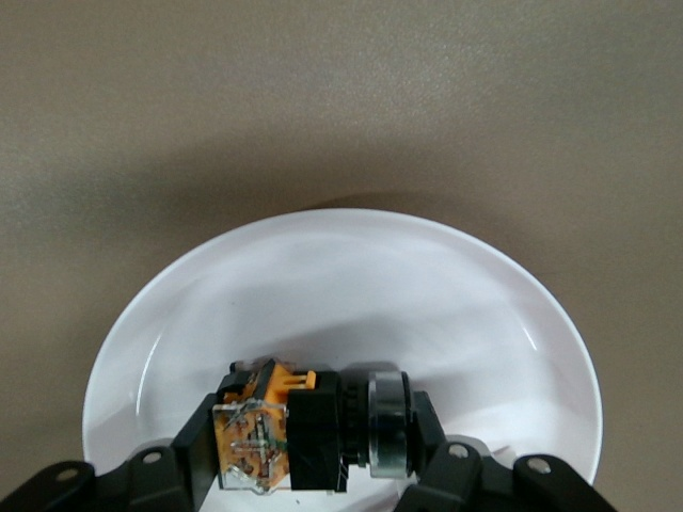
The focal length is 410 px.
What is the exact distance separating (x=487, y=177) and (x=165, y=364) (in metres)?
0.135

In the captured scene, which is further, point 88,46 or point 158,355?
point 158,355

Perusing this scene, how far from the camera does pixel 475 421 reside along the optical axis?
0.166 metres

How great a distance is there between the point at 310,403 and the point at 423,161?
0.295ft

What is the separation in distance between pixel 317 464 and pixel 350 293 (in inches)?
2.27

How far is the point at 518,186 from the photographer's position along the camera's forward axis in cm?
14.4

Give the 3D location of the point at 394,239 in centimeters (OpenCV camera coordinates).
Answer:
(1.7, -0.6, 14.2)

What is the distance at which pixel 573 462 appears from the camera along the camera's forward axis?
0.161 m

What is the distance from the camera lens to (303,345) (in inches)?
6.10

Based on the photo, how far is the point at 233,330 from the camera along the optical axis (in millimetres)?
151

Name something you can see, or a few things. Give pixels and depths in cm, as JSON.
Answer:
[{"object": "orange switch", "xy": [304, 433], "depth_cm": 13.3}]

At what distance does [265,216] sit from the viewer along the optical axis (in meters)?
0.146

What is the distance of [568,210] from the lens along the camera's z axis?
0.482 ft

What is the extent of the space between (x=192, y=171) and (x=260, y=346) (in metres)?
0.067

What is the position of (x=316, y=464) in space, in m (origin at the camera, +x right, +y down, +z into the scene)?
(-0.009, 0.068, 0.135)

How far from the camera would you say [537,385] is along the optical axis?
16.0 centimetres
